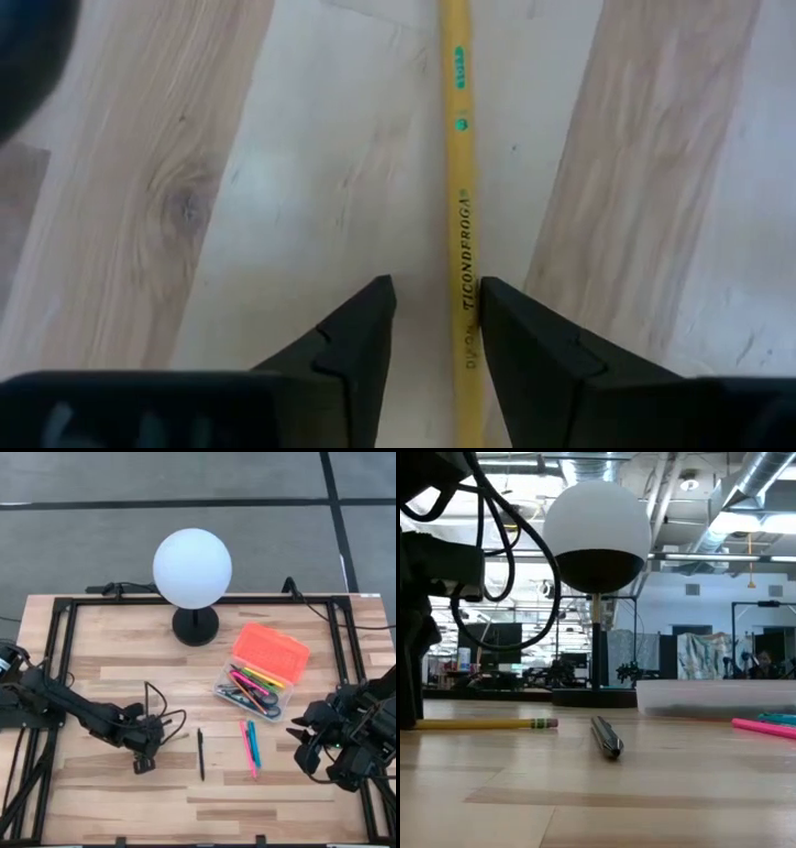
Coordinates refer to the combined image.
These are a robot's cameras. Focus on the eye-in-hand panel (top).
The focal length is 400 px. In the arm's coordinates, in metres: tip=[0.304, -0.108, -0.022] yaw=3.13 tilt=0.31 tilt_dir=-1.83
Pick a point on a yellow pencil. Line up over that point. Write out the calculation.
Yellow pencil: pixel (460, 187)
Spot straight below the gripper: (438, 298)
Gap right in the picture: about 0.004 m
Gap up in the picture: about 0.029 m
Picture right, in the arm's axes = (cos(yaw), sin(yaw)) = (cos(3.13), sin(3.13)) = (-1.000, 0.012)
Picture up, in the arm's axes = (-sin(yaw), cos(yaw)) = (-0.012, -1.000)
Move = gap right * picture right + gap up * picture up = 0.004 * (-1.000, 0.012) + 0.029 * (-0.012, -1.000) = (-0.004, -0.029) m
Target = tip + move = (0.304, -0.108) + (-0.004, -0.029) = (0.300, -0.137) m
Distance to move = sqrt((-0.004)^2 + (-0.029)^2) = 0.029 m
Lined up before the move (within 0.02 m)? 0.029 >= 0.02, so no
